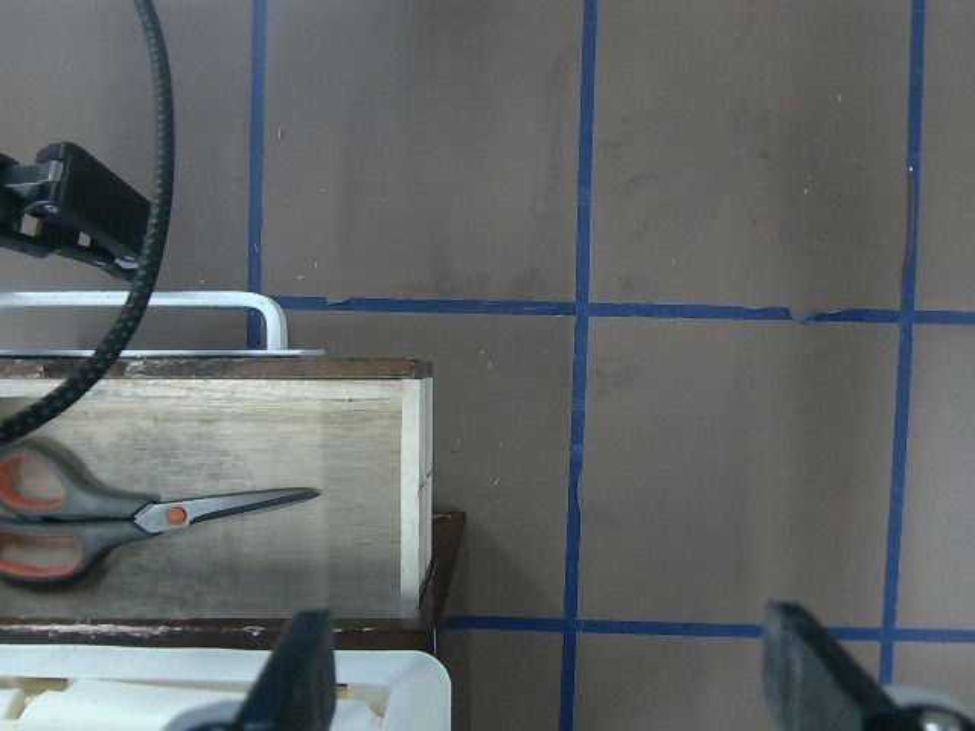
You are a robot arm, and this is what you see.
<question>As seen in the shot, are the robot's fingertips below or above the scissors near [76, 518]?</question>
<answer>below</answer>
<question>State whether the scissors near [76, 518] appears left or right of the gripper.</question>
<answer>left</answer>
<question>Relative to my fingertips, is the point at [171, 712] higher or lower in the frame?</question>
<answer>lower</answer>
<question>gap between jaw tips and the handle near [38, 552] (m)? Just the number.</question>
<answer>0.372</answer>
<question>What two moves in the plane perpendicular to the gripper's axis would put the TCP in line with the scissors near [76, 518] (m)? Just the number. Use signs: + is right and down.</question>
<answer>[-0.254, 0.055]</answer>
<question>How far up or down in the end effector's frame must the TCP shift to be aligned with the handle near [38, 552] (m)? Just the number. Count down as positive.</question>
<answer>0.074</answer>
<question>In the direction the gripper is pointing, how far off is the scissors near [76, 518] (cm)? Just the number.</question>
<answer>24.1</answer>
